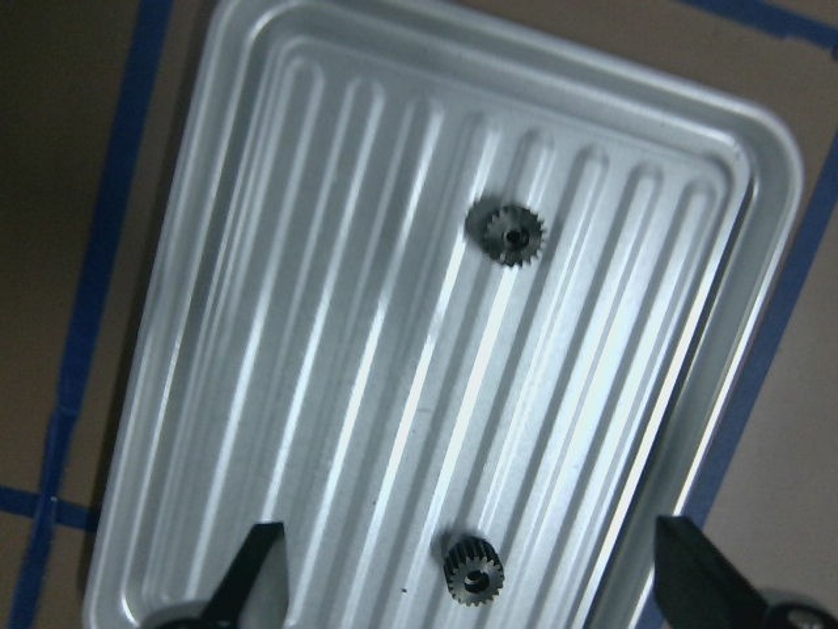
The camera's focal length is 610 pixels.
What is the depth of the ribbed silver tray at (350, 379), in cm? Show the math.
Real size ≈ 20.8 cm
Edges: (149, 288), (716, 418)
Size in the image = √((716 − 149)² + (418 − 288)²) = 582 px
Distance from the camera = focal length × real size / size in the image = 610 × 20.8 / 582 = 21.8 cm
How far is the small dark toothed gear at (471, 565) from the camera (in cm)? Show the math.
Real size ≈ 2.4 cm
Edges: (465, 539), (481, 603)
Size in the image = √((481 − 465)² + (603 − 539)²) = 66 px
Distance from the camera = focal length × real size / size in the image = 610 × 2.4 / 66 = 22.2 cm
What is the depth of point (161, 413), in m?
0.217
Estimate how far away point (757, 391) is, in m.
0.228
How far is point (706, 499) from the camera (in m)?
0.235
